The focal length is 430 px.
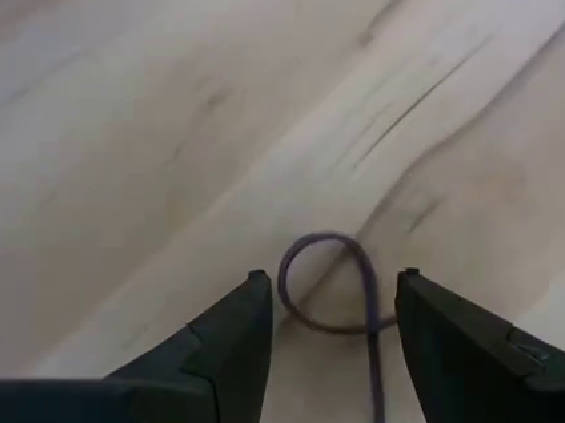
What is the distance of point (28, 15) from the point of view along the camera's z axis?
10.3 centimetres

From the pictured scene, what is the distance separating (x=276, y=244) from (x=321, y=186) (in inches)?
0.77

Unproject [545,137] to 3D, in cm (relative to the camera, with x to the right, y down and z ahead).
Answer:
(7.9, -2.2, 12.6)

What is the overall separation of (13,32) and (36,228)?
46mm

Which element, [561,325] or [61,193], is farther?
[561,325]

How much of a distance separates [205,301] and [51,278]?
0.04 meters

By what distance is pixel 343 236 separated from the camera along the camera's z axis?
11.7 centimetres

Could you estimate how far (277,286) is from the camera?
0.11m

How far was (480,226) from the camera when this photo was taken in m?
0.12

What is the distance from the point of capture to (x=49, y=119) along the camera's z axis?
10.5 centimetres

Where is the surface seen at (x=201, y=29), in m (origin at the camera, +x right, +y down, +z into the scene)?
(-0.020, -0.046, 0.110)

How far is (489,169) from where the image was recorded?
12.4cm

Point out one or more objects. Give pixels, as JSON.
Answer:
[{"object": "dark rubber band", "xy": [327, 238]}]

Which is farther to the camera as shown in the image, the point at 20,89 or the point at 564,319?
the point at 564,319

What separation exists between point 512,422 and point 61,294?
3.87 inches

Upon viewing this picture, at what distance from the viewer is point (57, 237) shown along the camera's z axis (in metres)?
0.10

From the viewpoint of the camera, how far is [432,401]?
83 mm
